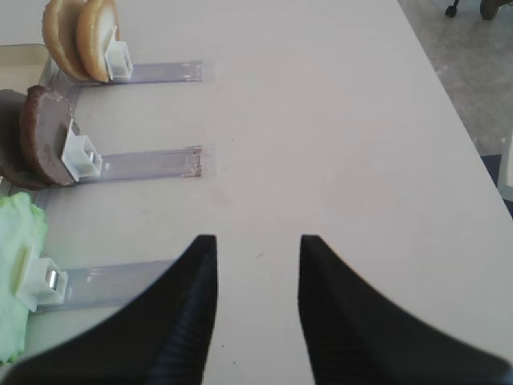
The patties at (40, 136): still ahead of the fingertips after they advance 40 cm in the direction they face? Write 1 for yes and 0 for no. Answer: 0
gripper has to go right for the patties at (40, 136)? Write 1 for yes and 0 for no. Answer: 0
